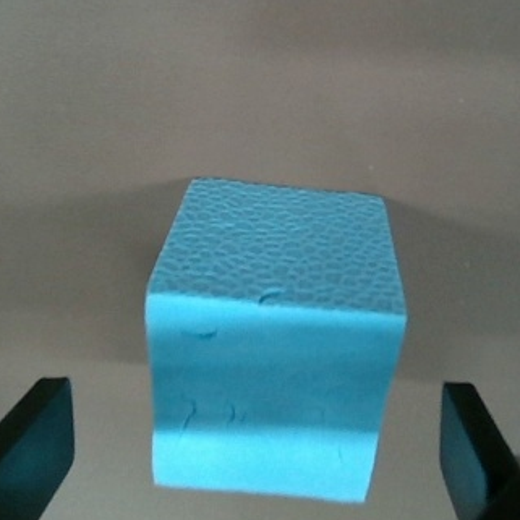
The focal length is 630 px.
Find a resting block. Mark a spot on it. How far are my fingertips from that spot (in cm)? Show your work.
Where the fingertips would meet: at (262, 396), depth ≈ 16.4 cm
Resting block: at (276, 315), depth ≈ 14.2 cm
Forward = object depth - fingertip depth = 14.2 - 16.4 = -2.2 cm
Right of the fingertips ≈ 0.5 cm
Down from the fingertips ≈ -2.6 cm
Total distance = √(forward² + right² + down²) = √((-2.2)² + 0.5² + (-2.6)²) = 3.4 cm
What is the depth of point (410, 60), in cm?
17.6
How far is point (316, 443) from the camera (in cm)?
15.8
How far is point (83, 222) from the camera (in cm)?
20.2
